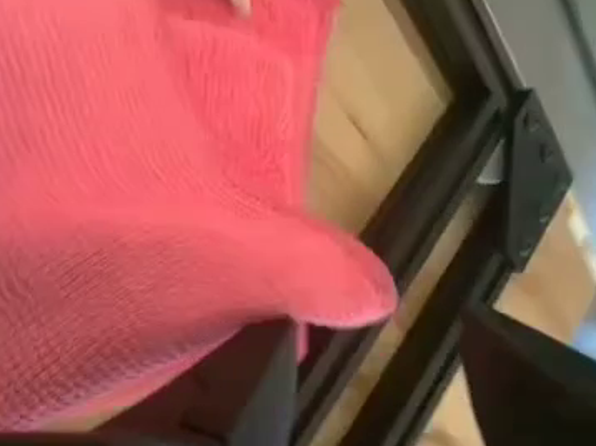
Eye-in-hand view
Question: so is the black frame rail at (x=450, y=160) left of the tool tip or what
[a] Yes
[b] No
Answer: b

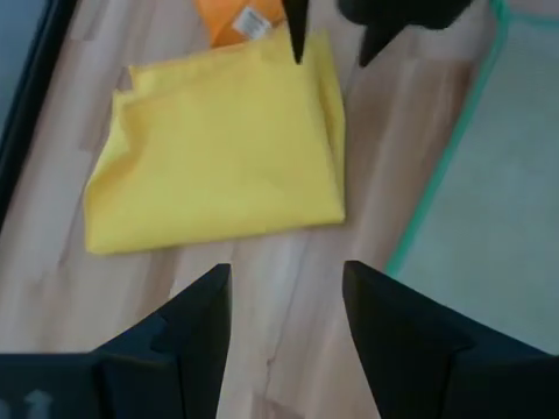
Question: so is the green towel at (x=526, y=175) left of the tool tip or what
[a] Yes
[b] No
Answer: b

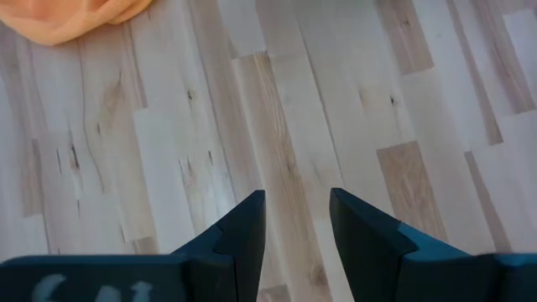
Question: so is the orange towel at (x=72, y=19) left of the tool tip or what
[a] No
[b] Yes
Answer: b

